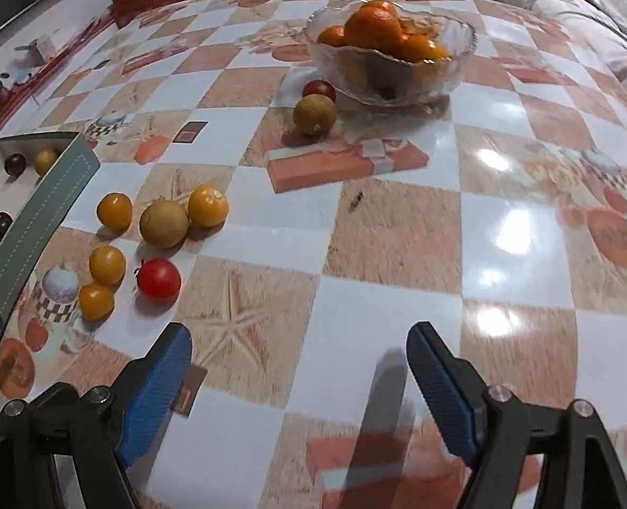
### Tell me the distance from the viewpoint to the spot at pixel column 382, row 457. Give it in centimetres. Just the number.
10.9

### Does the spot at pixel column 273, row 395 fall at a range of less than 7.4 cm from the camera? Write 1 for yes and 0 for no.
0

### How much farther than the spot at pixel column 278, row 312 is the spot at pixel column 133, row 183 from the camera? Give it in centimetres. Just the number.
5.4

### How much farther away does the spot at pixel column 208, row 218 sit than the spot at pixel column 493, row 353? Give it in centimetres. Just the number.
3.8

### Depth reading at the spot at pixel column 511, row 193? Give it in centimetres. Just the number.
16.3

